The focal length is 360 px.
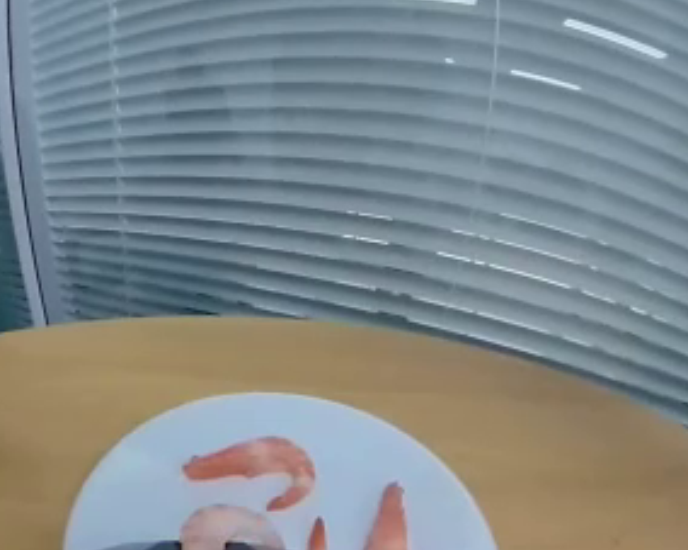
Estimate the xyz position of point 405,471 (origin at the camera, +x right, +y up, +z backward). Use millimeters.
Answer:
(31, -80, -147)

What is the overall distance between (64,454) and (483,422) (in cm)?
23.0

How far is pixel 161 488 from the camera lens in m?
0.108

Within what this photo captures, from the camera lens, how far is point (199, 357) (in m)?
0.221

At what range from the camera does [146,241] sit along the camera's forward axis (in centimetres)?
39.6

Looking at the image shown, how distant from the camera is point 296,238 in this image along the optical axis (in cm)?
36.2

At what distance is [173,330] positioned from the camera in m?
0.250

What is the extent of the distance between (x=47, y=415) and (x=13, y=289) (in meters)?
0.464

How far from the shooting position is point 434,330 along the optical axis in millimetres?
355

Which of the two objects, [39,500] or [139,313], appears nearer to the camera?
[39,500]

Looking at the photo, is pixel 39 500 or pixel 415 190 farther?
pixel 415 190

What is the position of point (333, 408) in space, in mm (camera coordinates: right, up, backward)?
(-3, -66, -179)

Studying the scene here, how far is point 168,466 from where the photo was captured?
0.390 feet

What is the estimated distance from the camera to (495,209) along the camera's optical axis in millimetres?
324

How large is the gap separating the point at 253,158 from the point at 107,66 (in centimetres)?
21.2

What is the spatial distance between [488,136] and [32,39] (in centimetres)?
53.4

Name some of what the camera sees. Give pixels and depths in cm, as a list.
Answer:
- white plate (451, 490): 14.1 cm

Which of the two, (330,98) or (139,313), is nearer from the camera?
(330,98)
